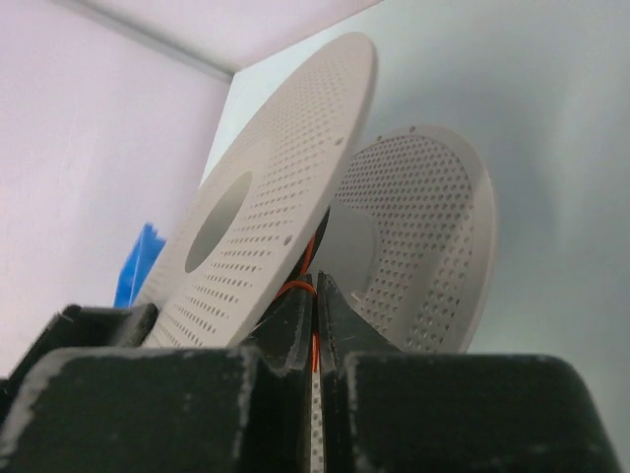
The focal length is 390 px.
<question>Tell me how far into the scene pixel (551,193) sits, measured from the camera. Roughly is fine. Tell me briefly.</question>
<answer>That's 18 centimeters.</answer>
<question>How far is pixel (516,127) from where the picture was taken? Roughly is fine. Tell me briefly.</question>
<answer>Looks like 21 centimeters.</answer>
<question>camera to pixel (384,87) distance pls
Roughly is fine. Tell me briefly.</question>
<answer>That's 32 centimeters.</answer>
